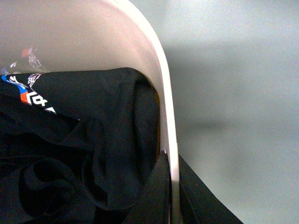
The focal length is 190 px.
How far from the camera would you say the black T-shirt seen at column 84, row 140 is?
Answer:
8.7 inches
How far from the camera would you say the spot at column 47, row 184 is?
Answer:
8.4 inches
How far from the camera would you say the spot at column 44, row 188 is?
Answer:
8.4 inches
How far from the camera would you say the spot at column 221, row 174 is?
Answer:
11.5 inches
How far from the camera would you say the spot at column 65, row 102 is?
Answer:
8.3 inches
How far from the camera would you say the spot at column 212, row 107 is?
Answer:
12.0 inches
